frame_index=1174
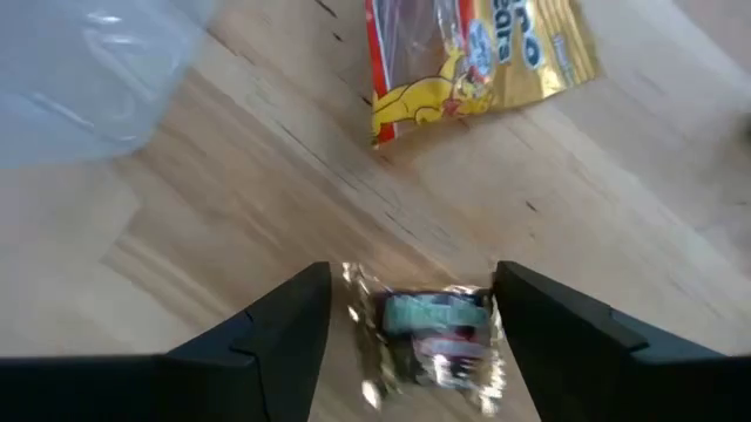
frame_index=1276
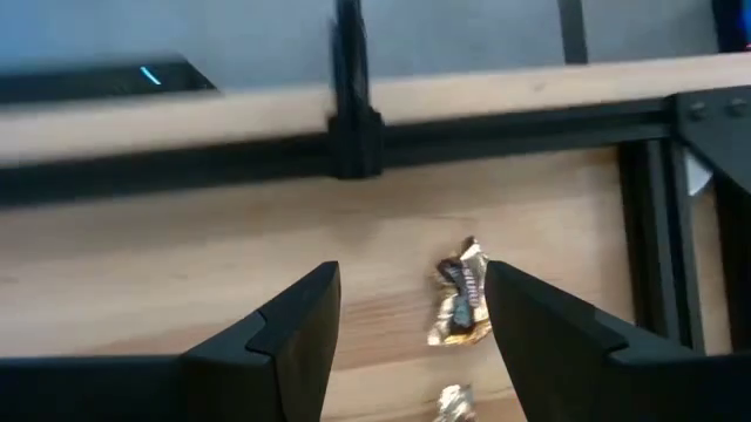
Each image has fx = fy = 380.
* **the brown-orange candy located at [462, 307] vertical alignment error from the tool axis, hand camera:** 0.056 metres down.
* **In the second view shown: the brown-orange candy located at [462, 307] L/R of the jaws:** Right.
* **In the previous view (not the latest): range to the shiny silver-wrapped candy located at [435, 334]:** 0.106 metres.
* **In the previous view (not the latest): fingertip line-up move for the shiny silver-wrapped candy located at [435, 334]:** 0.004 metres right, then 0.014 metres down.
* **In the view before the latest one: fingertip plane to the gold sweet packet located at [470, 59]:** 0.014 metres.
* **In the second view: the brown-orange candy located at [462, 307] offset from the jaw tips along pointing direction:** 0.065 metres.
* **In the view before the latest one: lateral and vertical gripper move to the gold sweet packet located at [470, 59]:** 0.013 metres right, then 0.058 metres up.
